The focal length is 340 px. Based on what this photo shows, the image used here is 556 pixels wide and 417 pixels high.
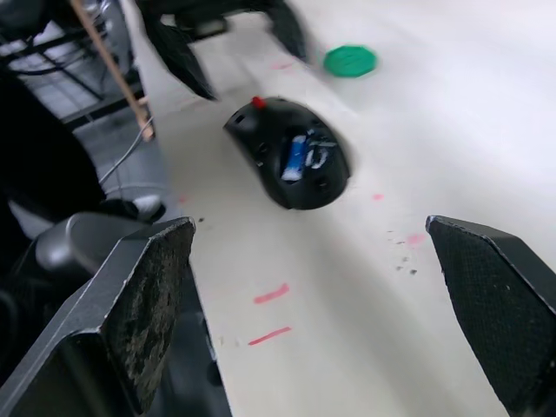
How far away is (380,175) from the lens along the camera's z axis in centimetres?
22.7

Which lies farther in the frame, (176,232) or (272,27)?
(272,27)

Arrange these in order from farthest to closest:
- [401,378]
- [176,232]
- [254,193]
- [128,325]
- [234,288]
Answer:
[254,193] > [234,288] > [401,378] > [176,232] > [128,325]

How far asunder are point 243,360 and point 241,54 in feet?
0.964

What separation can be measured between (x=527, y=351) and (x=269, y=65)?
1.029 ft

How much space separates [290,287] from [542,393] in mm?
133

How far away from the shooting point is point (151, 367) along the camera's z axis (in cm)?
6.9

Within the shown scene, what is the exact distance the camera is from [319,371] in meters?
0.158

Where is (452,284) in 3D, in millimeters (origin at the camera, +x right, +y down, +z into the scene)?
(46, 20, 89)

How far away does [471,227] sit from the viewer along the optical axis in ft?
0.276

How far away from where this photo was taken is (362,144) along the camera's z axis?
246 millimetres

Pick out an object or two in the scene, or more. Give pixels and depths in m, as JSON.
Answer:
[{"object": "blue battery", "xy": [295, 156], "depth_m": 0.216}]

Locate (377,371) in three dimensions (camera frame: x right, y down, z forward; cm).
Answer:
(4.5, 7.5, 15.4)

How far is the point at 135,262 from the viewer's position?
0.066 metres

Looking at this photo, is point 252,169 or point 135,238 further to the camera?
point 252,169

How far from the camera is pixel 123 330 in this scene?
6.1 cm

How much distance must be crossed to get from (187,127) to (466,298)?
0.253 meters

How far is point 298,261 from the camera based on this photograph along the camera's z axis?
0.640 ft
